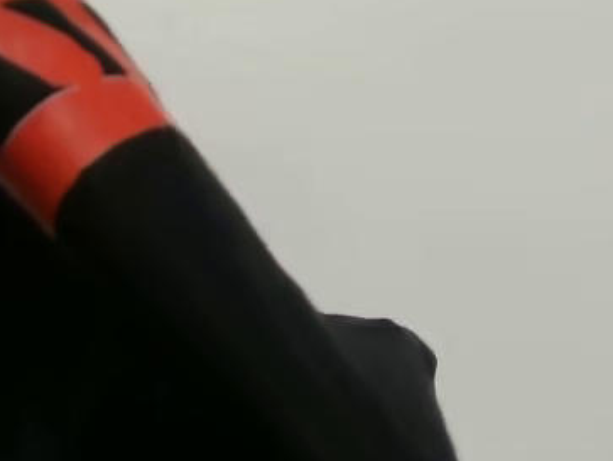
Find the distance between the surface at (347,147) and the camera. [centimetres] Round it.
45 cm
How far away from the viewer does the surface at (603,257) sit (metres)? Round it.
0.48 m
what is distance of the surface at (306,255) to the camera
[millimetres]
448 mm
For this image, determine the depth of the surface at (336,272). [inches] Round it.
18 in
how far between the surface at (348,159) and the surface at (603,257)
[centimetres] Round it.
13 cm
